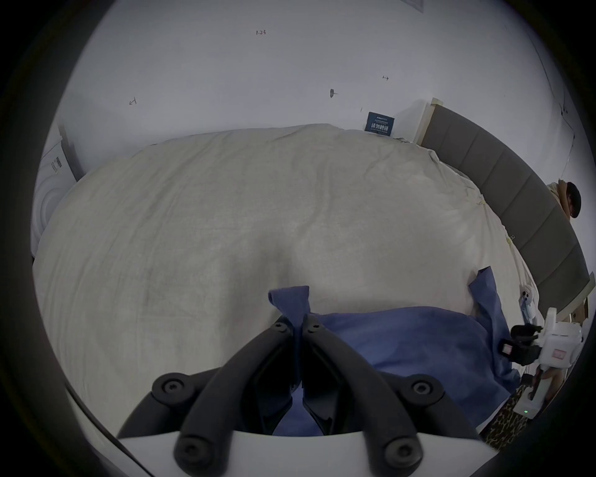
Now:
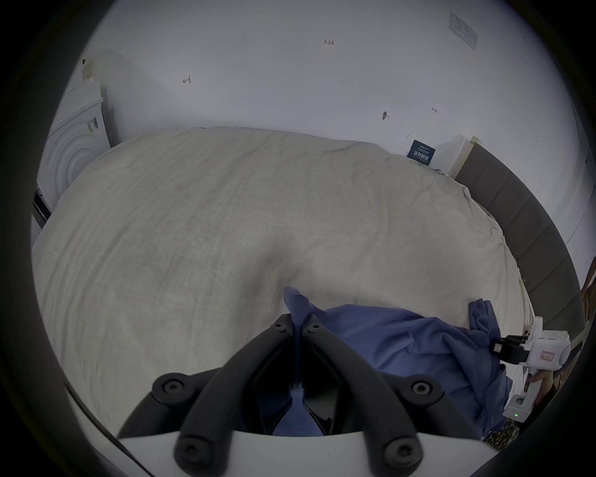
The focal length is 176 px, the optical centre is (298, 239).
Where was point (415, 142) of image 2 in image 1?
[371, 114]
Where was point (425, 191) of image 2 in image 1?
[382, 160]
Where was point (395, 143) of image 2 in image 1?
[350, 119]
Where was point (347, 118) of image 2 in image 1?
[293, 103]
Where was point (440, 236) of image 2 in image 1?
[400, 205]
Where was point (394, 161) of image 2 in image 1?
[347, 136]
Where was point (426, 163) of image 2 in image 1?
[387, 134]
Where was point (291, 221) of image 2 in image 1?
[218, 221]
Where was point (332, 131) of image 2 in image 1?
[280, 119]
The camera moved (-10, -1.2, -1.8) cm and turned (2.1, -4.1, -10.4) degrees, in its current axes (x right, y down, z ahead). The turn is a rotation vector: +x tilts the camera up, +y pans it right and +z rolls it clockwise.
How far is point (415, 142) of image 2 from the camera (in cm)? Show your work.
In image 1: (371, 114)
Lens distortion: too large to triangulate
Estimated depth ≈ 73.6 cm
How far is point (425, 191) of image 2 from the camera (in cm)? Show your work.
In image 1: (382, 160)
Lens distortion: too large to triangulate
Estimated depth ≈ 51.8 cm
